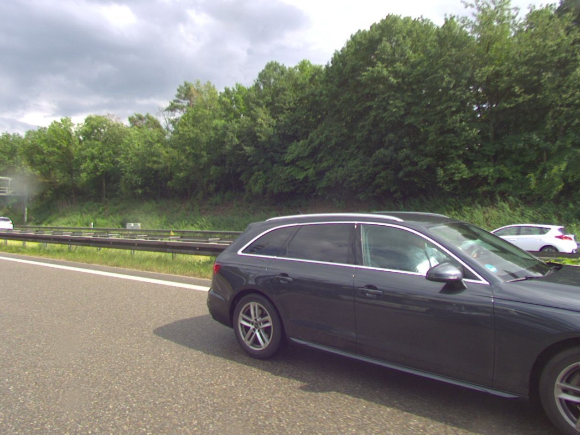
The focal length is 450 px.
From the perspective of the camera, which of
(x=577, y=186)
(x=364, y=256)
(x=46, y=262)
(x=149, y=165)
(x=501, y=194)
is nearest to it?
(x=364, y=256)

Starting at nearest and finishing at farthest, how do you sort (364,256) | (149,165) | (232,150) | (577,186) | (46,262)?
1. (364,256)
2. (46,262)
3. (577,186)
4. (232,150)
5. (149,165)

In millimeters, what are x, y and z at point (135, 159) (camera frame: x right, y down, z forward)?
(-21211, -7713, 61057)

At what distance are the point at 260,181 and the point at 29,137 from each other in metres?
51.1

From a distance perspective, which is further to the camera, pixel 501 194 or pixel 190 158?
pixel 190 158

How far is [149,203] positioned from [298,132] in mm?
25032

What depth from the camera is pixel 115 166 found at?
226 ft

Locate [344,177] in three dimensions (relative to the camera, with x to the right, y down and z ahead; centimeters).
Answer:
(455, -329, 3822)

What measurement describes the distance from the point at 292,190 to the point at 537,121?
2047 centimetres

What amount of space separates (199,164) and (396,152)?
27324 mm

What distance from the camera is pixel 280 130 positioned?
4915cm

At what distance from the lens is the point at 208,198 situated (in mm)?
55656

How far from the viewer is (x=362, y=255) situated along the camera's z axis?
221 inches

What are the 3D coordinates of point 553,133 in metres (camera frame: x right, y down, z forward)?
(18.43, -5.74, 32.89)

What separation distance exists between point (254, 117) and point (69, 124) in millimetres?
41149

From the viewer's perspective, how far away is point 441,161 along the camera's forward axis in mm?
35881

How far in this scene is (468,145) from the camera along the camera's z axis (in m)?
33.6

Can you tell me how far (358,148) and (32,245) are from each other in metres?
28.6

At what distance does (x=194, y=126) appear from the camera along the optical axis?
5820cm

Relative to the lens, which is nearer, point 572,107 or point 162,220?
point 572,107

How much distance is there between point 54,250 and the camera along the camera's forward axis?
16.1 meters

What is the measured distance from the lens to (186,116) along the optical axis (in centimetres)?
6181
